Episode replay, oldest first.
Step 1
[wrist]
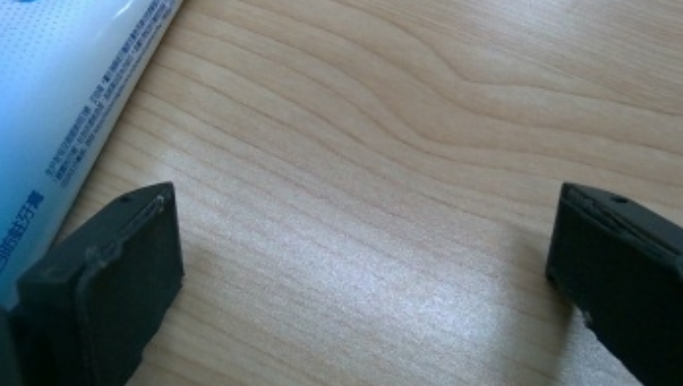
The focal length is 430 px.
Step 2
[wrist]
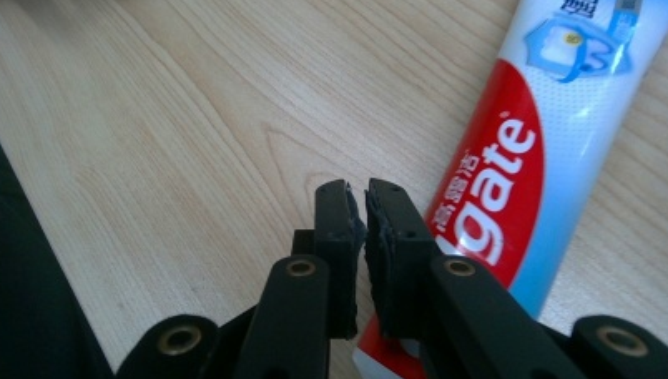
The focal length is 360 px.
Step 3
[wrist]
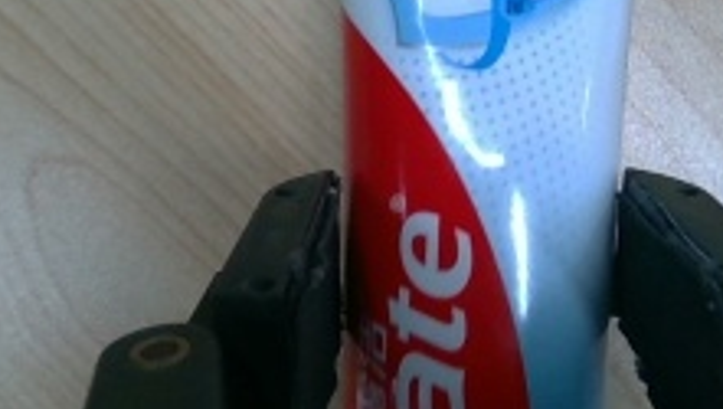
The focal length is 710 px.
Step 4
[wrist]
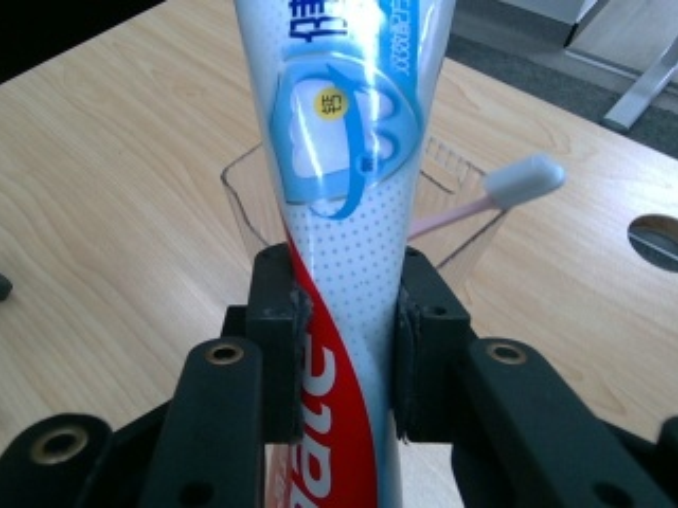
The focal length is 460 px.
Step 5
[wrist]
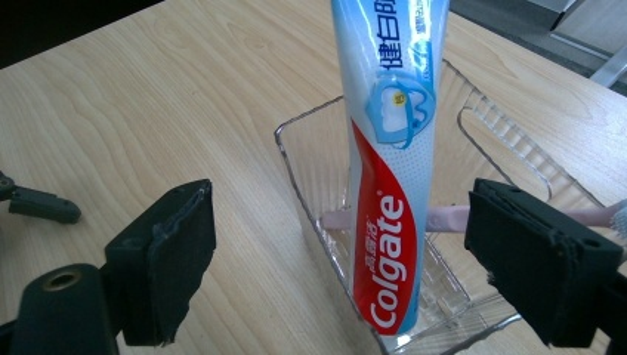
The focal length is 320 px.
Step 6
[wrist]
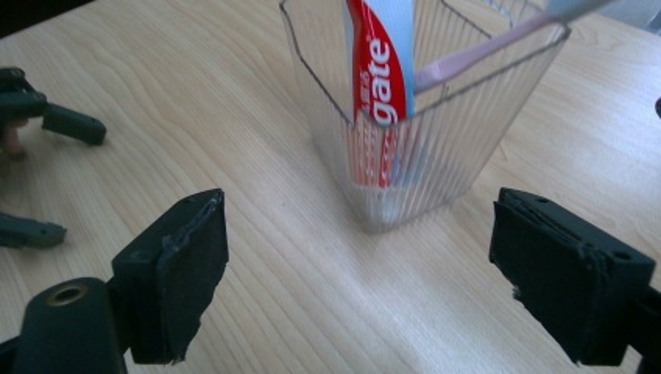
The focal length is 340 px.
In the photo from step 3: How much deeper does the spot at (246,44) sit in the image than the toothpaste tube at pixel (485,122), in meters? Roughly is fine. 0.05 m
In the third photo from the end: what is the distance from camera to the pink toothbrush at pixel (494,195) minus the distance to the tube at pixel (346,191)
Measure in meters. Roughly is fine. 0.12 m
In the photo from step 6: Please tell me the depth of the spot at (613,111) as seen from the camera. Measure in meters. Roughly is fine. 0.26 m
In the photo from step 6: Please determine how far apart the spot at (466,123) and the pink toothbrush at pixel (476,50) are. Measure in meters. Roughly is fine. 0.04 m
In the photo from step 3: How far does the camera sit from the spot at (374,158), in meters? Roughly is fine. 0.08 m
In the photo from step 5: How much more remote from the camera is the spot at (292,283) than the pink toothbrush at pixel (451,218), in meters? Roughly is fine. 0.07 m
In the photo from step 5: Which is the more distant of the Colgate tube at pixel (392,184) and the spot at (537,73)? the spot at (537,73)
